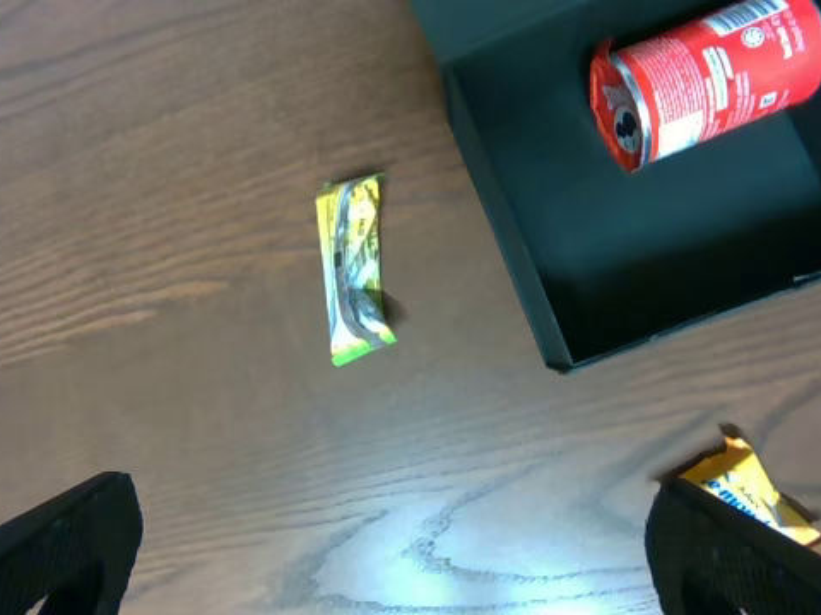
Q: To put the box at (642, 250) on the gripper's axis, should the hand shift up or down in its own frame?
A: Down
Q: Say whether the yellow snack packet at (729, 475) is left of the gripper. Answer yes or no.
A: No
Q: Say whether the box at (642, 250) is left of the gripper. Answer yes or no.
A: No
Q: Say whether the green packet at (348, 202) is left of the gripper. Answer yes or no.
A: Yes
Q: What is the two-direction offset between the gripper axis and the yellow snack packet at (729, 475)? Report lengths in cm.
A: 19.6 cm to the right, 15.4 cm down
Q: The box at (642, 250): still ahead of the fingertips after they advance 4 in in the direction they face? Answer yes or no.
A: Yes
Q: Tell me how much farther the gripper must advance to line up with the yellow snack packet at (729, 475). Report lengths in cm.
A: 17.2 cm
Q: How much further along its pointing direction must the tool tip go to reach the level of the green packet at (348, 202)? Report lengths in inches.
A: 11.0 in
